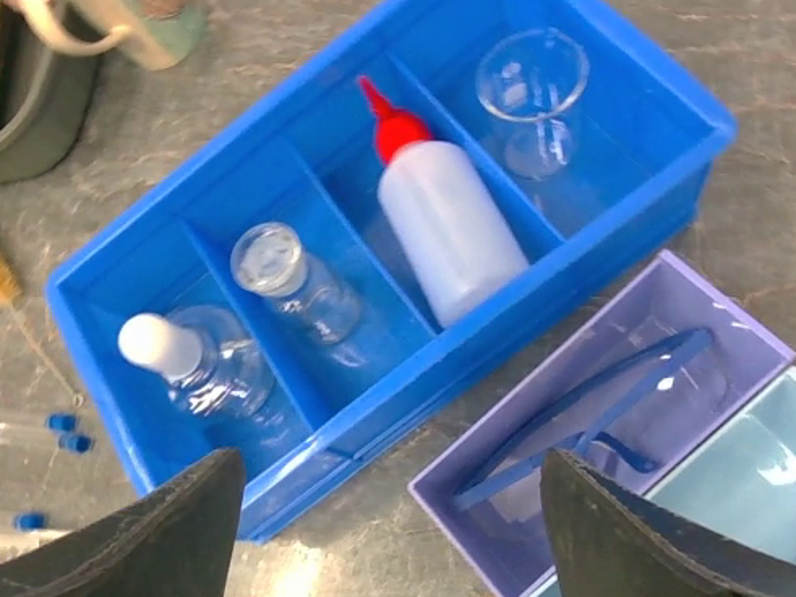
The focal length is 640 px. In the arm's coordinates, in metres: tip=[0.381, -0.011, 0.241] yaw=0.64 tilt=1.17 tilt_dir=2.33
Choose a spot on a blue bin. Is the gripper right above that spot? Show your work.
Blue bin: pixel (295, 163)
Where the gripper would land: (497, 525)
Error right in the image ~ -0.114 m
Error up in the image ~ 0.230 m
Image right, in the arm's axes = (cos(yaw), sin(yaw)) = (cos(0.64), sin(0.64)) = (0.802, 0.597)
Image up, in the arm's axes = (-sin(yaw), cos(yaw)) = (-0.597, 0.802)
Move = error right * image right + error up * image up = -0.114 * (0.802, 0.597) + 0.230 * (-0.597, 0.802) = (-0.229, 0.116) m
New position = tip + move = (0.381, -0.011) + (-0.229, 0.116) = (0.152, 0.105) m
Distance to move = sqrt((-0.229)**2 + 0.116**2) = 0.257 m
Lined up (within 0.02 m)? 0.257 >= 0.02, so no
